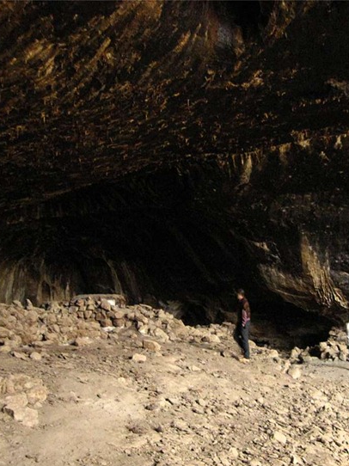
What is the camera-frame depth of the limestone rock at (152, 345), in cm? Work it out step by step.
Edges: (142, 342), (161, 348)
True size across the view: about 26.0 cm
Apparent size = sqrt((161 - 142)^2 + (348 - 342)^2) = 20 px
Focal length: about 500 px
Distance = focal length * true size / apparent size = 500 * 26.0 / 20 = 650.0 cm
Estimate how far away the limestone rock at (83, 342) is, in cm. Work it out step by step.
Edges: (73, 342), (92, 341)
True size across the view: about 23.7 cm
Apparent size = sqrt((92 - 73)^2 + (342 - 341)^2) = 19 px
Distance = focal length * true size / apparent size = 500 * 23.7 / 19 = 623.7 cm
